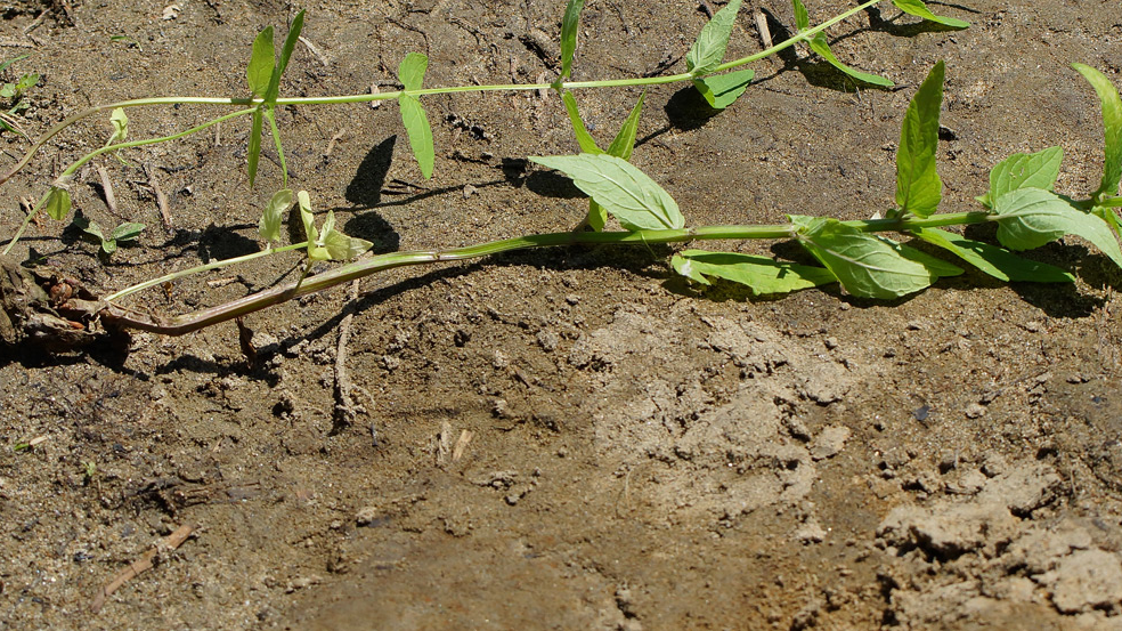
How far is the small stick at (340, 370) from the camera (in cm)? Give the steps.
Edge pixels: (351, 281), (351, 424)
Real size ≈ 30.9 cm
Apparent size = 424 - 281 = 143 px
Focal length ≈ 950 px
Distance = focal length × real size / apparent size = 950 × 30.9 / 143 = 205.3 cm
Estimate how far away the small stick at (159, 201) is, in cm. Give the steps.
Edge pixels: (146, 163), (172, 231)
Real size ≈ 18.4 cm
Apparent size = √((172 - 146)² + (231 - 163)²) = 73 px
Distance = focal length × real size / apparent size = 950 × 18.4 / 73 = 239.5 cm
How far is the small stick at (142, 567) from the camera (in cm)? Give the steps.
Edge pixels: (90, 605), (192, 525)
Real size ≈ 25.5 cm
Apparent size = √((192 - 90)² + (605 - 525)²) = 130 px
Distance = focal length × real size / apparent size = 950 × 25.5 / 130 = 186.3 cm
